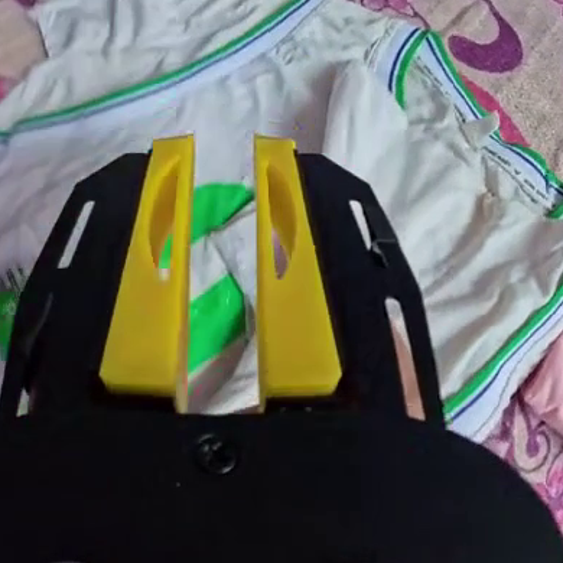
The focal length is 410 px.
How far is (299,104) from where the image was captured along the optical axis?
274 mm

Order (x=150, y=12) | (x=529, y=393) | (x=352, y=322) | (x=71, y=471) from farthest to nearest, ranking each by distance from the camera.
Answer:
(x=150, y=12)
(x=529, y=393)
(x=352, y=322)
(x=71, y=471)

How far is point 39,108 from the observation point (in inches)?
9.94

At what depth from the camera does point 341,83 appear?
274mm

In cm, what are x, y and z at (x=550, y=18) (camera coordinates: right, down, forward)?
(31.5, -25.7, 33.7)

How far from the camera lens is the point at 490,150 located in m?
0.272

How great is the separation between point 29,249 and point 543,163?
0.369 metres

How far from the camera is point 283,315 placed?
76 mm

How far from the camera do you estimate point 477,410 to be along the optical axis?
0.230 meters

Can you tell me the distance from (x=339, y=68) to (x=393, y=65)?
0.045m

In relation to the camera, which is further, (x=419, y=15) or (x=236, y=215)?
(x=419, y=15)

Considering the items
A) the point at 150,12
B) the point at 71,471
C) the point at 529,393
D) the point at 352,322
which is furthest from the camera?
the point at 150,12

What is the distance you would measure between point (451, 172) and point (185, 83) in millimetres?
203

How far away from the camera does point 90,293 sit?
0.241 feet

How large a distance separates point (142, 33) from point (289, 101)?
0.474ft

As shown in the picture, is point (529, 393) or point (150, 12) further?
point (150, 12)

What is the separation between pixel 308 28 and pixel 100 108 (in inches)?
7.16

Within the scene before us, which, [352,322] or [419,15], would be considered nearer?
[352,322]

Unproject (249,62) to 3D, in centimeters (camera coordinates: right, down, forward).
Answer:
(-2.2, -16.5, 28.0)

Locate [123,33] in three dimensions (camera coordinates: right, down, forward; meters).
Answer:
(-0.133, -0.203, 0.280)

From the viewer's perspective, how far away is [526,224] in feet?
0.844

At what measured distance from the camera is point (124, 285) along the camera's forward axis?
7.6 cm

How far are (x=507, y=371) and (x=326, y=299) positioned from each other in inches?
8.14
